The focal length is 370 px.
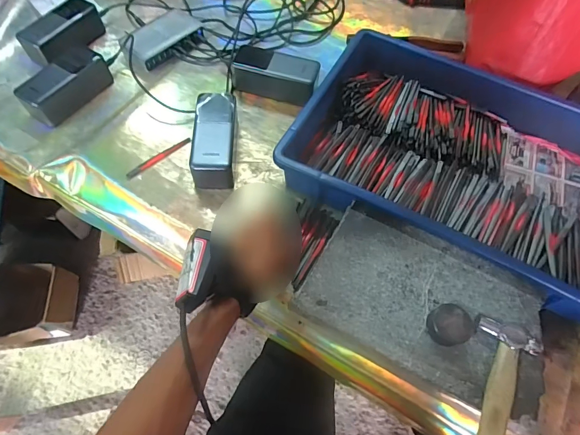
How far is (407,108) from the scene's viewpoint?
530mm

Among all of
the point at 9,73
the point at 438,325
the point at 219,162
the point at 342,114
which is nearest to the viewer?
the point at 438,325

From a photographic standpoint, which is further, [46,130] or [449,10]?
[449,10]

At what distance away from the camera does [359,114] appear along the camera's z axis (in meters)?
0.522

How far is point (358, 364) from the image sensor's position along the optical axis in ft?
1.398

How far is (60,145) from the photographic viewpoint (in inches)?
21.20

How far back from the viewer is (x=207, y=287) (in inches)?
12.13

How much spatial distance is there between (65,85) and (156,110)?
0.127m

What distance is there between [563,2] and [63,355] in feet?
3.772

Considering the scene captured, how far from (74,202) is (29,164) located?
0.316ft

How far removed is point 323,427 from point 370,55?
52.6 centimetres

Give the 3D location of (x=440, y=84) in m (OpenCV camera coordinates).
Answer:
(0.227, -0.200, 0.554)

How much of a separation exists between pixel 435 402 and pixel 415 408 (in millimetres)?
22

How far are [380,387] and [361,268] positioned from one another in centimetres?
14.5

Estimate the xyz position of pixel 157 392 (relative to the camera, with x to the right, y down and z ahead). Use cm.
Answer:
(-10.0, 13.1, 27.6)

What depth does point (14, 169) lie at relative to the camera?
528 millimetres

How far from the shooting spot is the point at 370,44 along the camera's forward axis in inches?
21.82

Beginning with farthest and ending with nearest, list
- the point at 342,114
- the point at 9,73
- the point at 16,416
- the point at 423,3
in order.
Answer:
the point at 16,416, the point at 423,3, the point at 9,73, the point at 342,114

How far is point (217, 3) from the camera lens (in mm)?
710

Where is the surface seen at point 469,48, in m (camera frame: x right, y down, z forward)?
(0.288, -0.271, 0.589)

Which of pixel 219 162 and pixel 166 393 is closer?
pixel 166 393

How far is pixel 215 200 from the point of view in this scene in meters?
0.491
